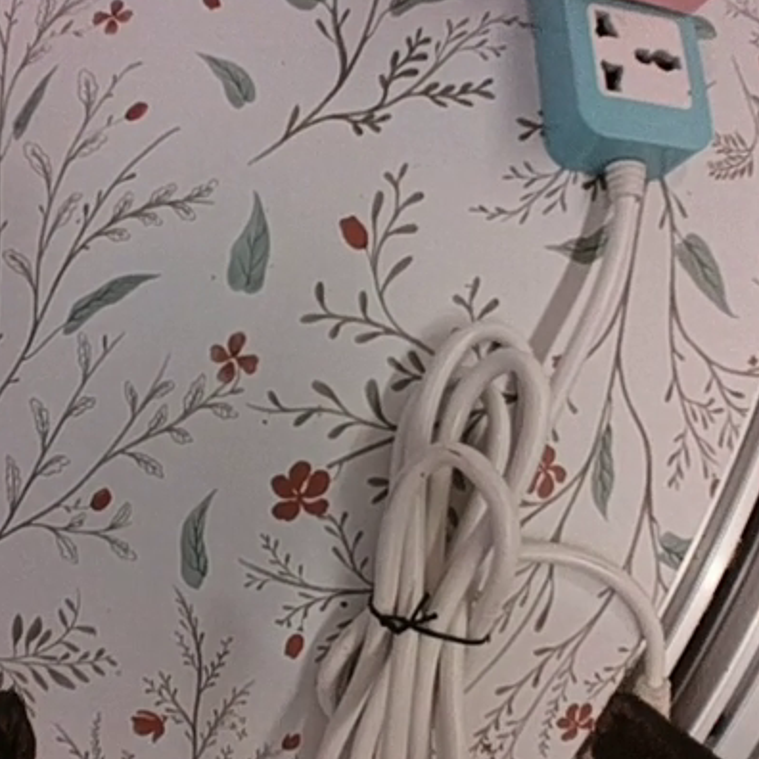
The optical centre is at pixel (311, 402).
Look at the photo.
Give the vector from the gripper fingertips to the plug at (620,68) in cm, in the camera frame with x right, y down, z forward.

(9.5, -15.6, 7.5)

